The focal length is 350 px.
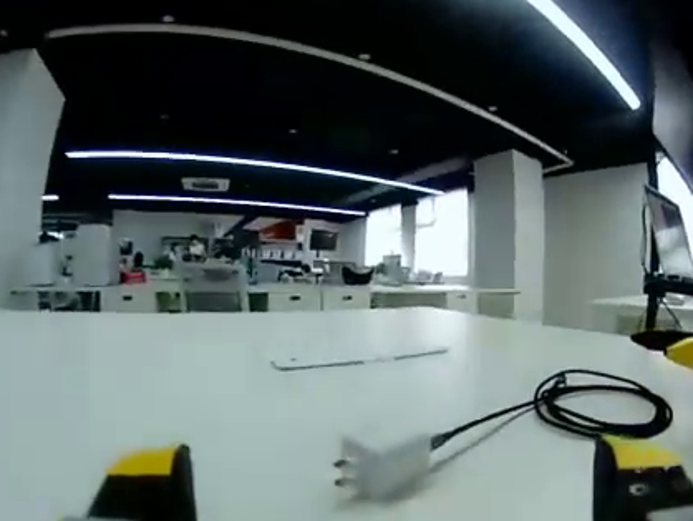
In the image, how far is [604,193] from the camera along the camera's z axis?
394.8 cm

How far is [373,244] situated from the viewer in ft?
20.408

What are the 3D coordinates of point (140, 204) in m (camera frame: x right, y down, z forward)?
(-4.150, -1.159, 6.052)

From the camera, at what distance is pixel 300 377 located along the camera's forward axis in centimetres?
41.5

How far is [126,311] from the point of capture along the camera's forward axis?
197.6 cm

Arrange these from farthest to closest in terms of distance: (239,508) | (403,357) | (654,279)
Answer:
(654,279) > (403,357) > (239,508)

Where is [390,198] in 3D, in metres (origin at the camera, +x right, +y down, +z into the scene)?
(0.774, -1.122, 6.184)

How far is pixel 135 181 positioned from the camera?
18.132 feet

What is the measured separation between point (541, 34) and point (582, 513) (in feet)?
10.575

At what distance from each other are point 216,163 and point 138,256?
2.489 meters

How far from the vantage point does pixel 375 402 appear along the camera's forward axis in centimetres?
33.3

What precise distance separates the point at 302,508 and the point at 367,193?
245.13 inches

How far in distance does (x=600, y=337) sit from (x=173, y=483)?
0.832 meters

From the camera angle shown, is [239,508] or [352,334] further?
[352,334]

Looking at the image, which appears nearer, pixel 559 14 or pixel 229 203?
pixel 559 14

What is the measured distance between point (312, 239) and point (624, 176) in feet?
16.410

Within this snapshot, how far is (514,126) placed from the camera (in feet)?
12.011

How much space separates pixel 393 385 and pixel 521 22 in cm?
297.4

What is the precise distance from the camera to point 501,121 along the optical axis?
3.568 meters

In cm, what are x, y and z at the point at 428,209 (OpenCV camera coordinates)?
(146.0, -92.2, 612.7)

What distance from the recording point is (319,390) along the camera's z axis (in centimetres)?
36.9

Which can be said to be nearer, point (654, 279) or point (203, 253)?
point (654, 279)

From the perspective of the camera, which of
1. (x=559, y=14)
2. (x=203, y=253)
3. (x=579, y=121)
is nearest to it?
(x=559, y=14)
